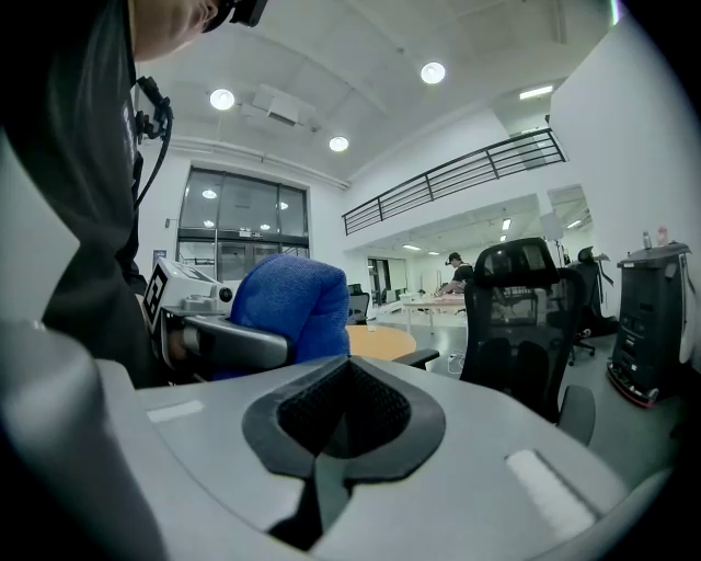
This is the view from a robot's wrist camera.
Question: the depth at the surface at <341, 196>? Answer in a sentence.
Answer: The surface at <341, 196> lies at roughly 575.7 centimetres from the camera.

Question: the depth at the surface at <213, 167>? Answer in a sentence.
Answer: The surface at <213, 167> lies at roughly 316.4 centimetres from the camera.

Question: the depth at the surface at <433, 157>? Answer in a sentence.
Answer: The surface at <433, 157> lies at roughly 337.4 centimetres from the camera.

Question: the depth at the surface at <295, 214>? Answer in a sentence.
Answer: The surface at <295, 214> lies at roughly 491.9 centimetres from the camera.

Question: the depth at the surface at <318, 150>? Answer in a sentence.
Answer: The surface at <318, 150> lies at roughly 415.0 centimetres from the camera.

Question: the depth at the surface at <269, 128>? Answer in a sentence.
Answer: The surface at <269, 128> lies at roughly 307.2 centimetres from the camera.

